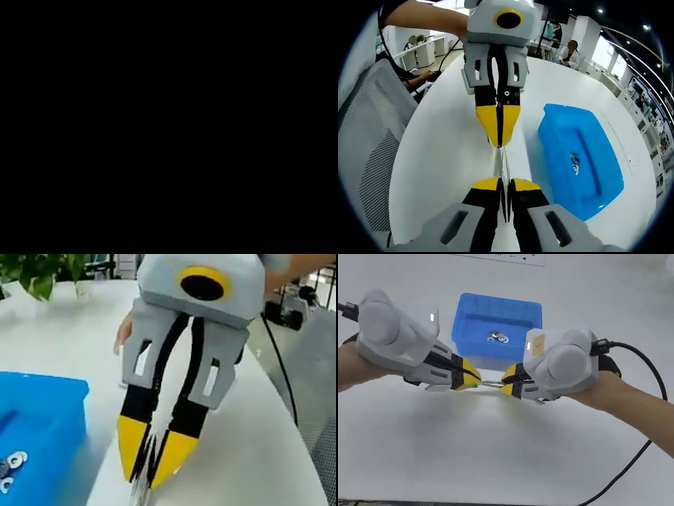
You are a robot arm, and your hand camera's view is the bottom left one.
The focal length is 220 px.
The tweezers at [138, 492] is at a depth of 0.153 metres.
The point at [151, 493] is at a depth of 0.158 metres.
The point at [55, 323] is at a depth of 0.522 metres.
The potted plant at [32, 257] is at a depth of 0.444 metres.
The point at [217, 265] is at a depth of 0.097 metres.
The point at [54, 294] is at a depth of 0.955 metres.
The camera is separated from the point at [136, 408] by 0.147 metres.
From the camera's viewpoint, the farther of the point at [12, 474] and the point at [85, 427] is the point at [85, 427].
